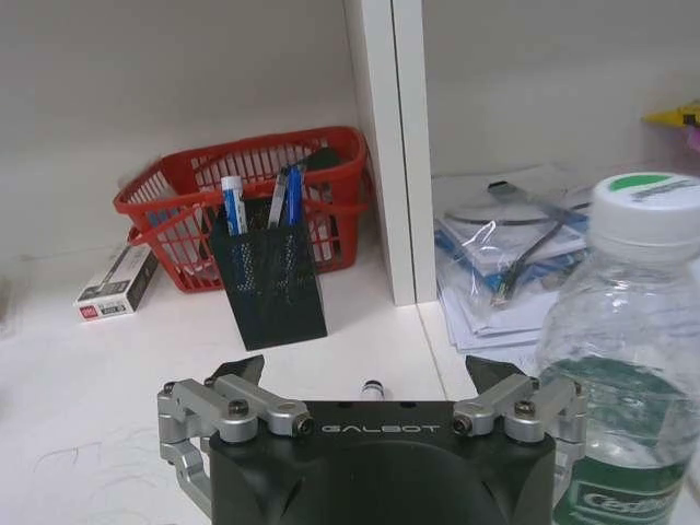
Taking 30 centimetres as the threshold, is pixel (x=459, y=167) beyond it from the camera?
Yes
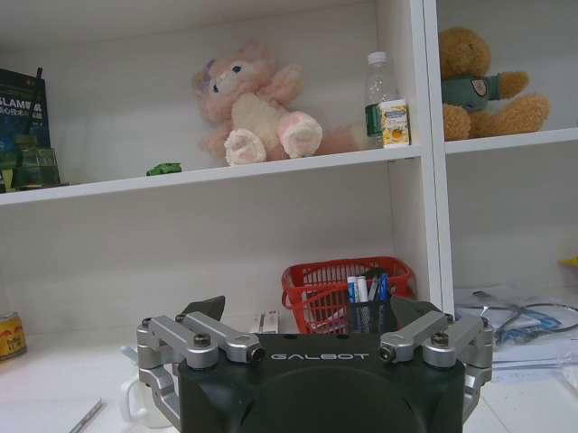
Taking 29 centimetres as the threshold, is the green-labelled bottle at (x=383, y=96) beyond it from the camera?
Yes
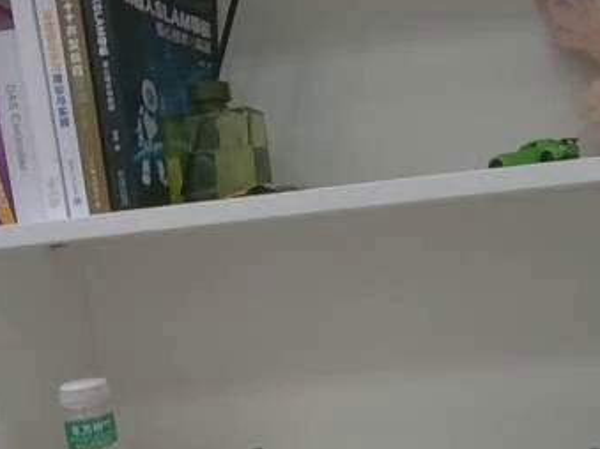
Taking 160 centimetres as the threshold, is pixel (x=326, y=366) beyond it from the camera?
No
